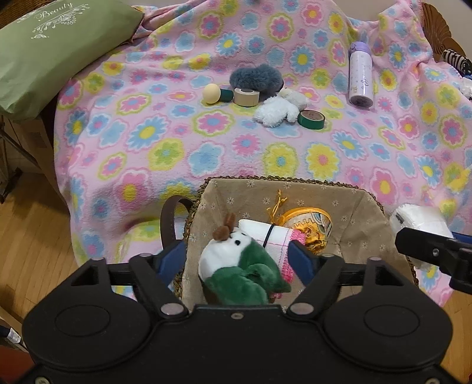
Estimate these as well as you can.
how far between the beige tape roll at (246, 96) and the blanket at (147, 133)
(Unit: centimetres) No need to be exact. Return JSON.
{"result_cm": 19}
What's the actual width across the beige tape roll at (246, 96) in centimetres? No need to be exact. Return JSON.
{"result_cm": 5}
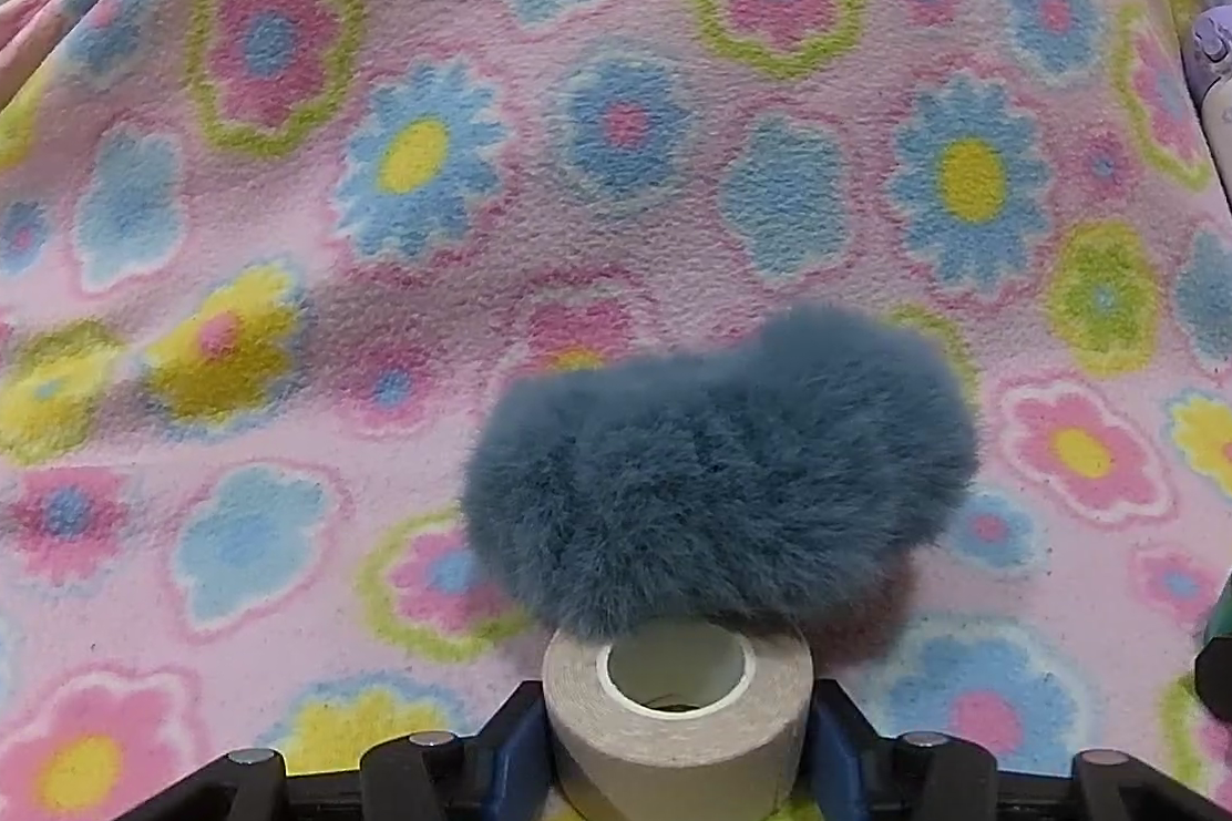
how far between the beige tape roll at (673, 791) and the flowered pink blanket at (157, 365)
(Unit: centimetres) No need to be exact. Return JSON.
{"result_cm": 21}
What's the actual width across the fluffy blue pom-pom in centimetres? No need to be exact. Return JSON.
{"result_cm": 5}
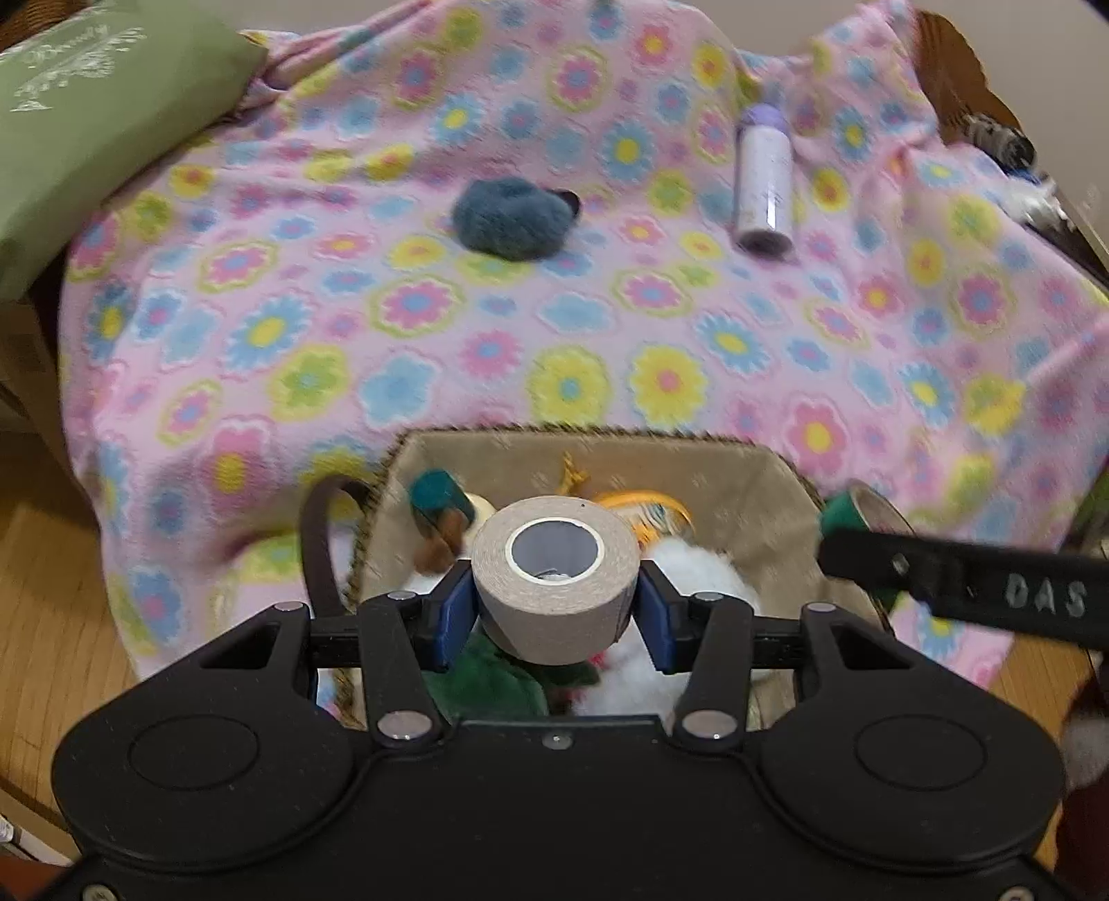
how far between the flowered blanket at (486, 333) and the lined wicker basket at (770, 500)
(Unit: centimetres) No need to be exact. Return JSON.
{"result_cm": 21}
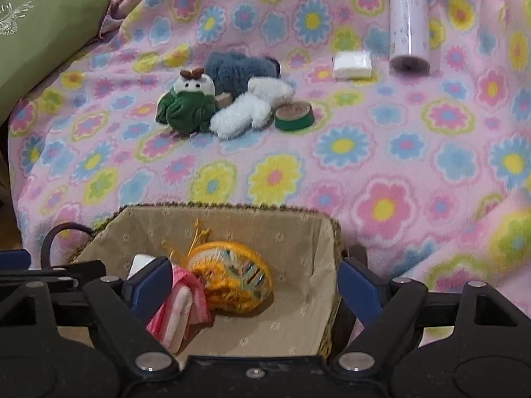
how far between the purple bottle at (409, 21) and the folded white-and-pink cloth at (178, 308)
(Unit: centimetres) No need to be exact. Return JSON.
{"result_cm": 48}
